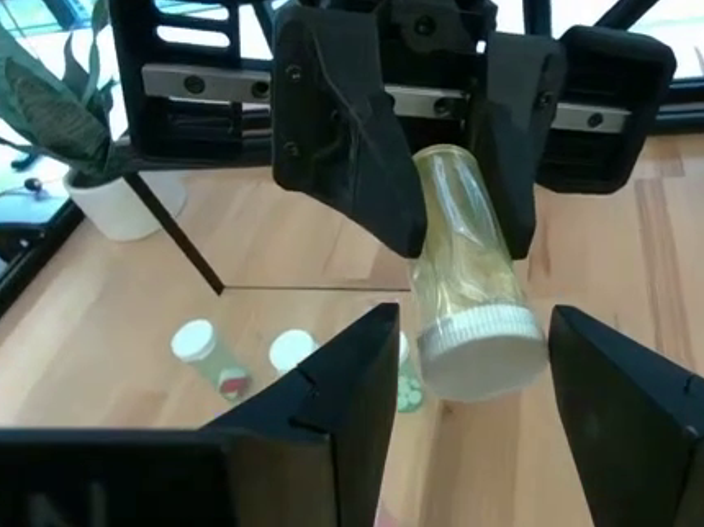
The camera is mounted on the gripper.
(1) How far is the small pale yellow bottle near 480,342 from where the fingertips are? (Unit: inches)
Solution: 0.4
